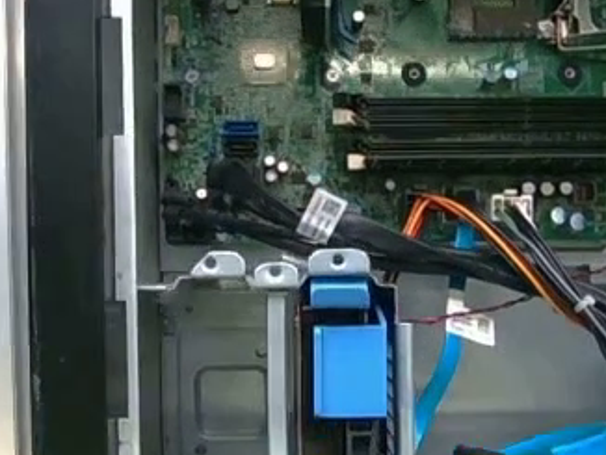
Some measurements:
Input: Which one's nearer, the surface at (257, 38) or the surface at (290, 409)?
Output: the surface at (290, 409)
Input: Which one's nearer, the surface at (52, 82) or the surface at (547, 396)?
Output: the surface at (52, 82)
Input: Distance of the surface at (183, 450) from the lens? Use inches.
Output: roughly 14.0 inches
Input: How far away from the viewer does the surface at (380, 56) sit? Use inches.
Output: roughly 14.1 inches
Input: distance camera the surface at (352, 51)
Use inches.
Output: roughly 14.1 inches
